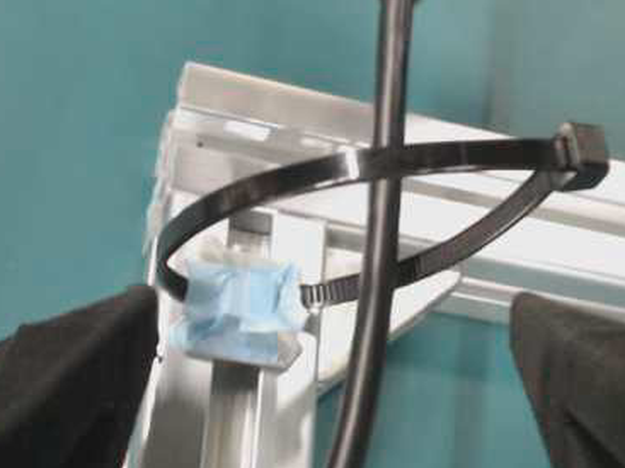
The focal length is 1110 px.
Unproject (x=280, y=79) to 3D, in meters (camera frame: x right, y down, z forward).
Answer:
(-0.007, -0.034, 0.247)

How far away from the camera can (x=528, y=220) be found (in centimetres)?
21.4

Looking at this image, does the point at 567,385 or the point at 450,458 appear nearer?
the point at 567,385

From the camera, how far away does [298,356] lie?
0.183 m

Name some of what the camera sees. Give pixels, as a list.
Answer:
- wire (375,278)

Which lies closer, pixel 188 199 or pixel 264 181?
pixel 264 181

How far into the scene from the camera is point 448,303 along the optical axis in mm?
227

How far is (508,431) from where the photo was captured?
8.91 inches

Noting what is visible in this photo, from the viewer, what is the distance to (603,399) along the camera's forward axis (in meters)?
0.113

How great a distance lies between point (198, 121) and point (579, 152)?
0.080m

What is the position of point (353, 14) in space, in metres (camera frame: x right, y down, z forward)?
(0.010, -0.052, 0.262)

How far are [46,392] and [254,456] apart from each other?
0.083 m

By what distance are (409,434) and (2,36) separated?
0.382ft

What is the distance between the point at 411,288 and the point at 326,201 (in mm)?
23

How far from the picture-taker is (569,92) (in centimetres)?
27.2

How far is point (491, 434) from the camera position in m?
0.225

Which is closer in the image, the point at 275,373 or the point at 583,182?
the point at 583,182

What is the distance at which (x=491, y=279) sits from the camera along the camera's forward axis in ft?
0.713
